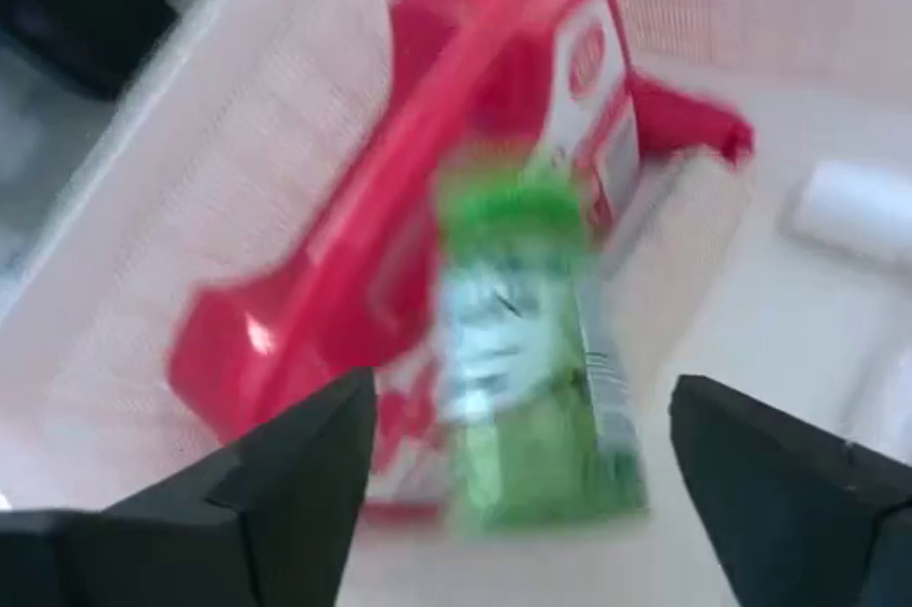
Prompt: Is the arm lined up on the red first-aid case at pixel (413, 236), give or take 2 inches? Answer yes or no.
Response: yes

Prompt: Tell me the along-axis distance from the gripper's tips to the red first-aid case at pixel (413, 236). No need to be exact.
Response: about 12 centimetres

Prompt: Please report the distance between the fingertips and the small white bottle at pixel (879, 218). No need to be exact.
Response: about 28 centimetres

